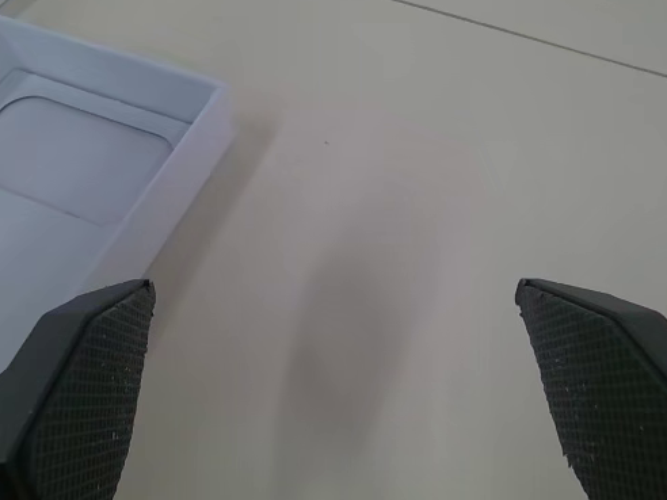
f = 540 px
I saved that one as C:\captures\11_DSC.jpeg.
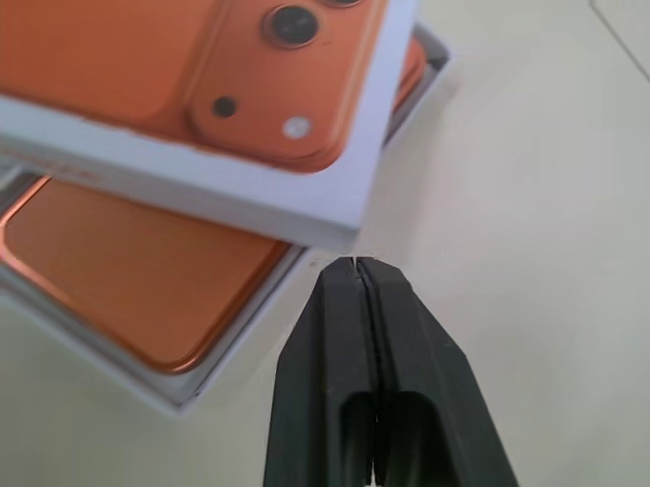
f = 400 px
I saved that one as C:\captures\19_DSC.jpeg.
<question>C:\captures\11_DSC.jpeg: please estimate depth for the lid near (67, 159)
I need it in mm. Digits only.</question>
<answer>211</answer>
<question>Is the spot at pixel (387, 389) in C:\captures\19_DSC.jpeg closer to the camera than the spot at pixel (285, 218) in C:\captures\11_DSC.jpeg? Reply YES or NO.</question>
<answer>YES</answer>
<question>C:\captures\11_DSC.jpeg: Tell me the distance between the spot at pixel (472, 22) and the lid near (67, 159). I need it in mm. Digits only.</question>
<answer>203</answer>
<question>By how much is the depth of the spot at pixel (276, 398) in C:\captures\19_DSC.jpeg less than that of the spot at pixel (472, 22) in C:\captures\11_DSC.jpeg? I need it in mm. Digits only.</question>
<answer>212</answer>
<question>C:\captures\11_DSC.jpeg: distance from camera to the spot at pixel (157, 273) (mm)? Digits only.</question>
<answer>185</answer>
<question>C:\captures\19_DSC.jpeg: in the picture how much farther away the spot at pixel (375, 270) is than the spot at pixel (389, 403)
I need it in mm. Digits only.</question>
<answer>25</answer>
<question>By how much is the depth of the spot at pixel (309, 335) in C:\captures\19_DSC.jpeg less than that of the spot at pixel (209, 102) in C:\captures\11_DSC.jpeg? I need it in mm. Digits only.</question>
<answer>116</answer>
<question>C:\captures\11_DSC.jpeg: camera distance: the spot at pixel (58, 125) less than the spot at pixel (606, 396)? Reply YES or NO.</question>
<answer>NO</answer>
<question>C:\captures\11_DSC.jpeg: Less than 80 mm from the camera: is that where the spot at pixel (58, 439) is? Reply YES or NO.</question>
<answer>YES</answer>
